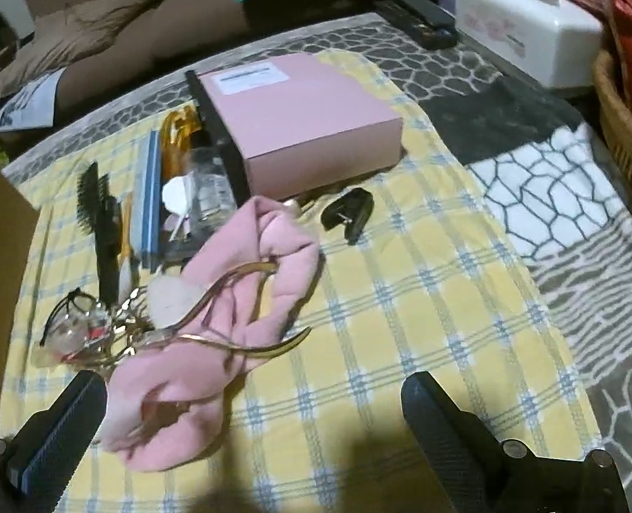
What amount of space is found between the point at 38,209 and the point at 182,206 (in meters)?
0.24

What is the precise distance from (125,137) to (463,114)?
0.38 metres

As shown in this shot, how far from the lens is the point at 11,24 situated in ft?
3.15

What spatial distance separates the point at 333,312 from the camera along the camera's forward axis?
0.682ft

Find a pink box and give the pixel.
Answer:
(303, 124)

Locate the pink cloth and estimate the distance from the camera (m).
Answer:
(215, 323), 0.194 m

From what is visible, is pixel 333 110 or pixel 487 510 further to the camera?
pixel 333 110

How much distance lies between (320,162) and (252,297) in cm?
9.8

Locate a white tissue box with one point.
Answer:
(525, 24)

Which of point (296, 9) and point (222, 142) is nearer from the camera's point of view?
point (222, 142)

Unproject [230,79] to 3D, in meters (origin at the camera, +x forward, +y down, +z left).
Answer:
(0.287, -0.158, 0.071)

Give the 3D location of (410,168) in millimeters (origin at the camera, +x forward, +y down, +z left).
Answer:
(259, -66, -72)

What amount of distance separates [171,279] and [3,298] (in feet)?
0.67

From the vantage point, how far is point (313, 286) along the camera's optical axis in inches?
8.69

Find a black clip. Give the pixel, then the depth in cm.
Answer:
[347, 214], 23.2 cm

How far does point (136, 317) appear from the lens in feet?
0.72

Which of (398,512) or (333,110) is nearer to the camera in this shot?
(398,512)

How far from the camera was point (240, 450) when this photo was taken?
169 mm

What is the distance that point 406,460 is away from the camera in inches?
6.07

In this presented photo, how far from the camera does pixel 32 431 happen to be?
0.06 meters

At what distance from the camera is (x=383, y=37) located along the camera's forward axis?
16.16 inches
